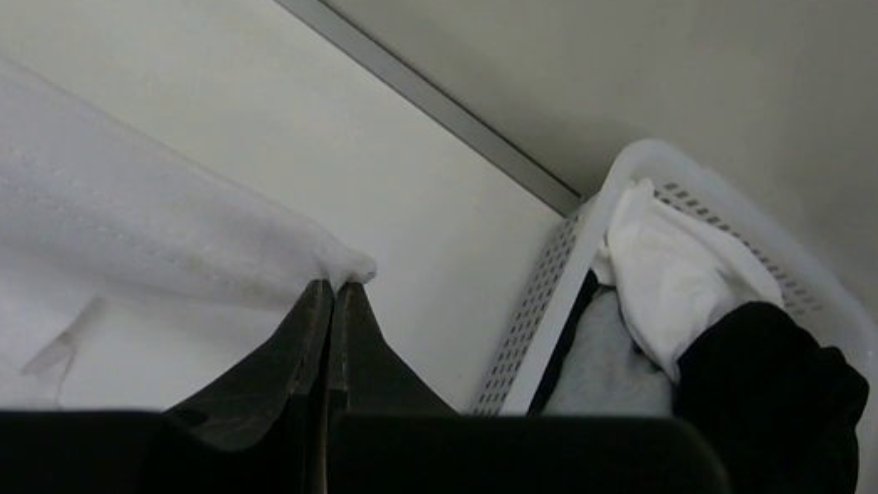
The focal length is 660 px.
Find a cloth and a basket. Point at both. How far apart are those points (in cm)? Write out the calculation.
Cloth: at (680, 274), depth ~ 42.6 cm
Basket: at (815, 299), depth ~ 46.3 cm
Difference in the image plane ~ 11.7 cm
Depth difference = 46.3 - 42.6 = 3.7 cm
Distance = sqrt(difference in the image plane**2 + depth difference**2) = sqrt(11.7**2 + 3.7**2) = 12.3 cm
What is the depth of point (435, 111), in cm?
49.1
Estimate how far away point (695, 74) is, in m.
0.36
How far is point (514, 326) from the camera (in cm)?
45.5
